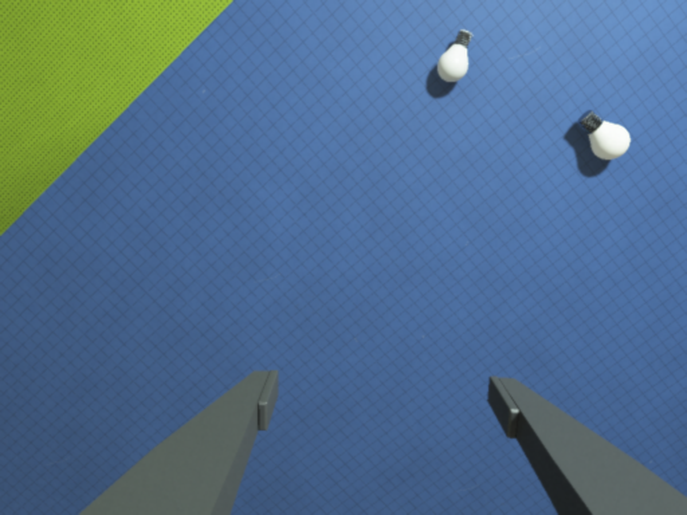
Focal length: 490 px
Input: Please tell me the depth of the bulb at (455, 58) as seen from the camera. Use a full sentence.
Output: Along the camera's viewing axis, the bulb at (455, 58) is 37.8 centimetres out.
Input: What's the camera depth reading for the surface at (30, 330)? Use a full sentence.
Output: Seen from the camera, the surface at (30, 330) lies at a depth of 45.8 centimetres.
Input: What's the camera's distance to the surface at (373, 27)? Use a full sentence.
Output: The camera sees the surface at (373, 27) at a depth of 39.5 centimetres.
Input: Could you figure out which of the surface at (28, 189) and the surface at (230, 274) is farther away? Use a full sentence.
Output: Out of the surface at (28, 189) and the surface at (230, 274), the one further from the camera is the surface at (28, 189).
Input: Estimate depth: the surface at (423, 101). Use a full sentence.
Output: The surface at (423, 101) is at a depth of 40.7 centimetres.
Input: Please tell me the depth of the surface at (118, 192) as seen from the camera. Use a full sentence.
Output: The surface at (118, 192) is at a depth of 42.8 centimetres.
